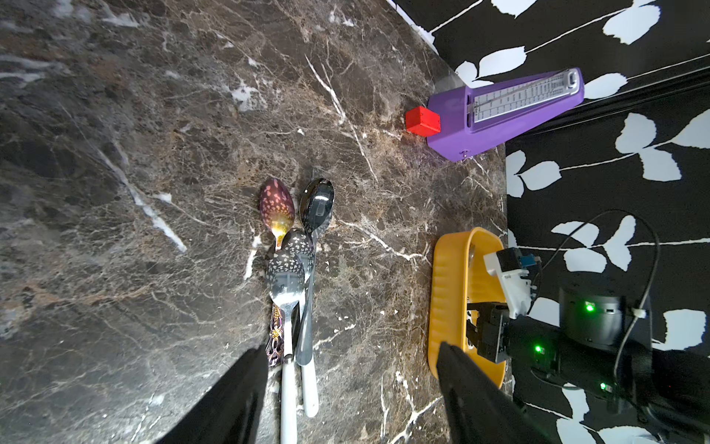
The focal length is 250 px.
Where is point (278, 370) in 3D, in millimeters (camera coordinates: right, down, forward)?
(-69, 142, 245)

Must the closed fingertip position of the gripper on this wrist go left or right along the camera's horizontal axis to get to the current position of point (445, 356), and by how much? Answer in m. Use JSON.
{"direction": "right", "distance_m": 0.035}

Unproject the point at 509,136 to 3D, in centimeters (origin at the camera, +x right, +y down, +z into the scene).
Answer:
(26.5, -12.2, 41.1)

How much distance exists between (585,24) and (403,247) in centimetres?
50.5

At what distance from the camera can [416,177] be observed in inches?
16.44

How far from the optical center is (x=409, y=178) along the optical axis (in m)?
0.404

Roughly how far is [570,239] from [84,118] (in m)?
0.920

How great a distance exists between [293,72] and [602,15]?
1.811 ft

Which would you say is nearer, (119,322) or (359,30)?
(119,322)

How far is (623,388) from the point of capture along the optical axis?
0.848ft

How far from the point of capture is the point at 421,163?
42.9cm

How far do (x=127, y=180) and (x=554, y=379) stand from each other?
48.9 cm

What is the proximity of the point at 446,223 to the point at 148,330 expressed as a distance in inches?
17.39

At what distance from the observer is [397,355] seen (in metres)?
0.354

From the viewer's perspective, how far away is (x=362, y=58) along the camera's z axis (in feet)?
1.151

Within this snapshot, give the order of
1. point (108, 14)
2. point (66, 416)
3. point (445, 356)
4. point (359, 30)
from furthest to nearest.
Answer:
point (359, 30)
point (108, 14)
point (66, 416)
point (445, 356)

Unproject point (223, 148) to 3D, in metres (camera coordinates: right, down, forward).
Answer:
(-0.112, -0.056, 0.224)

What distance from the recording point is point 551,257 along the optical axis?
67.7cm

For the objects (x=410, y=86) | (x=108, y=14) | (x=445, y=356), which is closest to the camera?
(x=445, y=356)

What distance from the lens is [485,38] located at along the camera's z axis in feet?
1.609

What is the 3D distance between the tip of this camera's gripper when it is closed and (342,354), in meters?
0.223

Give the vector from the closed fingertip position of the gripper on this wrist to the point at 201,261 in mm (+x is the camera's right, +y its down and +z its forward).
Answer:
(-122, -15, 111)

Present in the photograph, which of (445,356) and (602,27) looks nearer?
(445,356)

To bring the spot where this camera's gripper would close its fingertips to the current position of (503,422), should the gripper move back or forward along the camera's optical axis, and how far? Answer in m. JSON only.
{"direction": "back", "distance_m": 0.036}

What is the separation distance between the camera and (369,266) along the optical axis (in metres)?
0.331

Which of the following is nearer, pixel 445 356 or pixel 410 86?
pixel 445 356

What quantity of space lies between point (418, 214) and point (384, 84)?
199 mm
